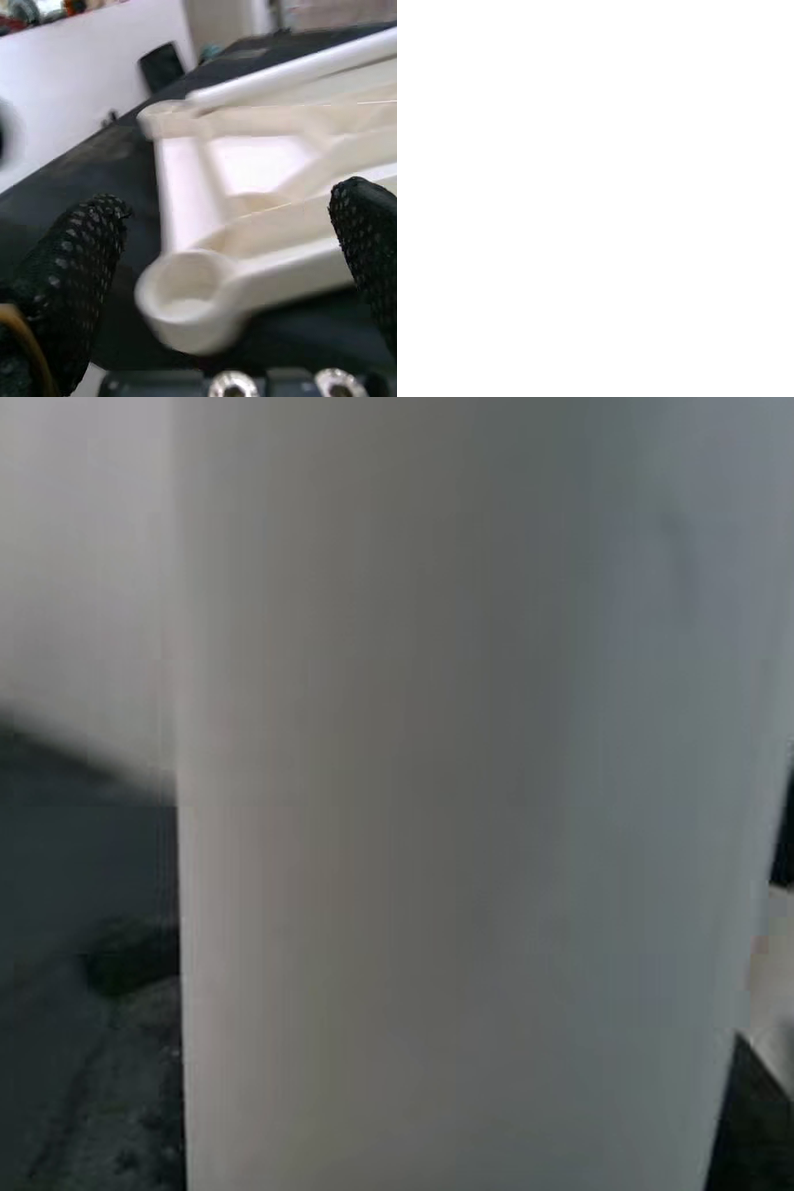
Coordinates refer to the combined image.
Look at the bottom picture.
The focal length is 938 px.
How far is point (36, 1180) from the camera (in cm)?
6.5
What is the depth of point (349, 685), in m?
0.058
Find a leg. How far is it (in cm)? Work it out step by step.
Position in the image: (468, 893)
Endpoints: (183, 917), (757, 917)
Span in the image = 757 − 183 = 574 px
Actual span ≈ 4.0 cm
Depth = focal length × actual span ÷ span in the image = 938 × 4.0 ÷ 574 = 6.5 cm
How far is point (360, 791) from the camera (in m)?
0.060
